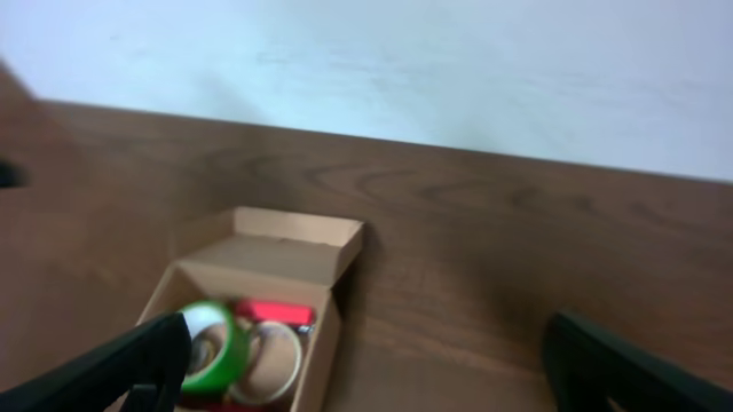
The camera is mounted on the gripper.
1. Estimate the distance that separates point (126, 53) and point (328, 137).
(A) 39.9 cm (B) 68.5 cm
A
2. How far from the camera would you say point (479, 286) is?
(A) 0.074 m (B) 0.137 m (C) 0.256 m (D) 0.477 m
D
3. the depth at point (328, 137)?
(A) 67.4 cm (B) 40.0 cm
A
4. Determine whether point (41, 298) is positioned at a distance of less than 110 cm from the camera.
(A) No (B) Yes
B
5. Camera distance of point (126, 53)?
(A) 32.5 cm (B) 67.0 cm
B
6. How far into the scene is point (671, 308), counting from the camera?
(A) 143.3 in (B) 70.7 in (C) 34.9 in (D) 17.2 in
D
